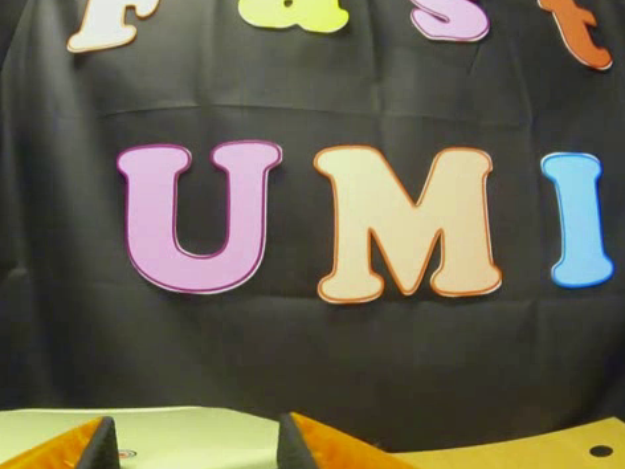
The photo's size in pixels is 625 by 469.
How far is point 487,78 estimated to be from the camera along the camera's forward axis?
29.24 inches

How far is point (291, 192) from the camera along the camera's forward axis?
71.3cm

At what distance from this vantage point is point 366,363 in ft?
2.31

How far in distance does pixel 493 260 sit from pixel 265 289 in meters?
0.42

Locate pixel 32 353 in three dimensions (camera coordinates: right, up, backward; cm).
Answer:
(-55.6, -28.7, -68.5)

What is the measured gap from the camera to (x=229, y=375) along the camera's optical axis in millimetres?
688

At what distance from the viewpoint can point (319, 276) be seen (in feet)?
2.32

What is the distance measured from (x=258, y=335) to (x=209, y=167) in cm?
34.3

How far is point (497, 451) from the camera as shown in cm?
68.7

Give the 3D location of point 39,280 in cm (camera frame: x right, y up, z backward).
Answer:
(-53.0, -10.7, -69.1)

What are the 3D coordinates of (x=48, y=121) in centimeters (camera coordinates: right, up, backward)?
(-52.8, 27.2, -70.5)

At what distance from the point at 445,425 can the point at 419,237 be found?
1.361 ft

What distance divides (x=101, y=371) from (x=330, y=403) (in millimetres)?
433

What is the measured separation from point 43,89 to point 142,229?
1.431 feet

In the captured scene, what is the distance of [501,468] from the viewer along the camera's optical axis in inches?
25.08

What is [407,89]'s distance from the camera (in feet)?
2.45

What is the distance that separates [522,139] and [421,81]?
23.3 centimetres

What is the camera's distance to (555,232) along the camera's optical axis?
708 mm
